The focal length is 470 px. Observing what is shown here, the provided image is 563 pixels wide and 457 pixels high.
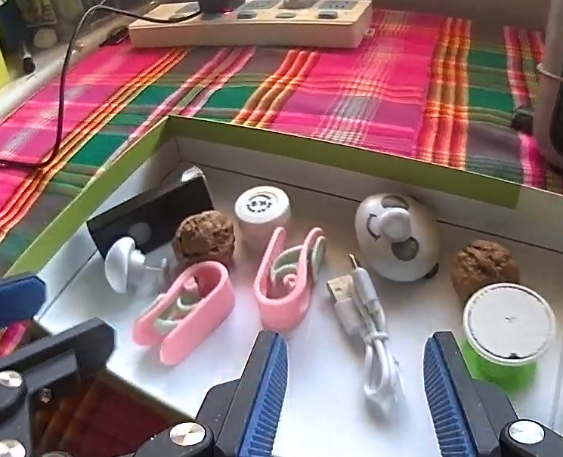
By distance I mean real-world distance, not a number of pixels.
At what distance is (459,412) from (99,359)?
11.7 cm

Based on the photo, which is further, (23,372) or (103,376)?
(103,376)

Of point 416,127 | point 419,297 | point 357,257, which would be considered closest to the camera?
point 419,297

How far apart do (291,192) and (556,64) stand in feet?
0.531

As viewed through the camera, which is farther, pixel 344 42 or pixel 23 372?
pixel 344 42

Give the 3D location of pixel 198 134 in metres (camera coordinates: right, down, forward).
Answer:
(-0.050, -0.054, 0.267)

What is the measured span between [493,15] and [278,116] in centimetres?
32.8

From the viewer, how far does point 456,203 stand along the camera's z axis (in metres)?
0.210

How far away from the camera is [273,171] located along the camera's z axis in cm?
25.7

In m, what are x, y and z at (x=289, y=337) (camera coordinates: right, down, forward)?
(0.003, 0.046, 0.192)

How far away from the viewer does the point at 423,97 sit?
32.0cm

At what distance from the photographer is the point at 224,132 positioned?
0.839ft

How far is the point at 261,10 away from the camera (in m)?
0.428

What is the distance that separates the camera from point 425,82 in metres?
0.337

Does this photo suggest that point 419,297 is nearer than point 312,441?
No

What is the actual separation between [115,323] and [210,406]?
133 mm

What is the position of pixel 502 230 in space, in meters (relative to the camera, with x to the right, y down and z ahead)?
(0.105, 0.001, 0.205)

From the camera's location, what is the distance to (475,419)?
0.077 metres

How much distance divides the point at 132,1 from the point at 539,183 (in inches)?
23.95

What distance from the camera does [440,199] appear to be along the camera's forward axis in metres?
0.214

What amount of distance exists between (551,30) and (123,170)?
24.7 centimetres

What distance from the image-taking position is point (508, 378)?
0.154m

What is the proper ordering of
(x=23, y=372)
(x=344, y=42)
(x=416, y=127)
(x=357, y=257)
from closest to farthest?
(x=23, y=372)
(x=357, y=257)
(x=416, y=127)
(x=344, y=42)
